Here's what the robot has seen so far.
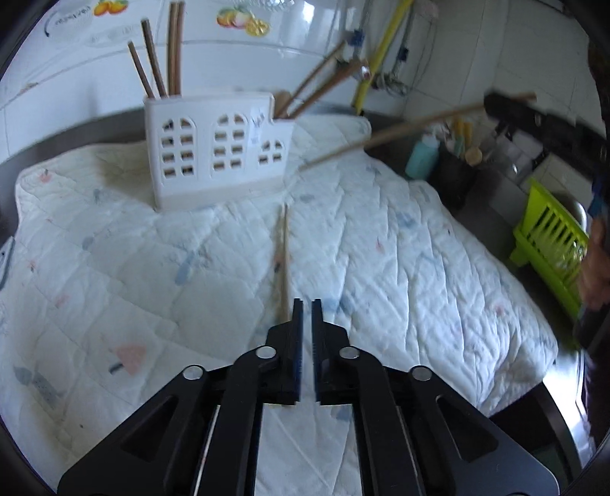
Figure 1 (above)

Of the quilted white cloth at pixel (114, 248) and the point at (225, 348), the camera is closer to the point at (225, 348).
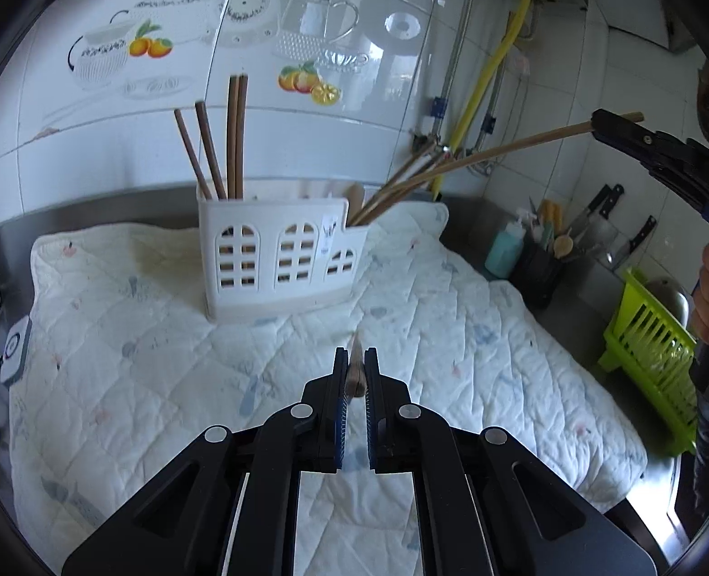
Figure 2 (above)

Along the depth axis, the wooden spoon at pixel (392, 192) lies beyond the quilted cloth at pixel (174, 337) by 5.0cm.
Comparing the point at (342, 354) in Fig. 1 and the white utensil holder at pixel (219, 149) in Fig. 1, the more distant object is the white utensil holder at pixel (219, 149) in Fig. 1.
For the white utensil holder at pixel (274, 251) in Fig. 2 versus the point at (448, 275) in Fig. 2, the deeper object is the point at (448, 275) in Fig. 2.
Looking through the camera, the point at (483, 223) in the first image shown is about 46.7cm away.
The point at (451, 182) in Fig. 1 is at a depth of 46.8cm.
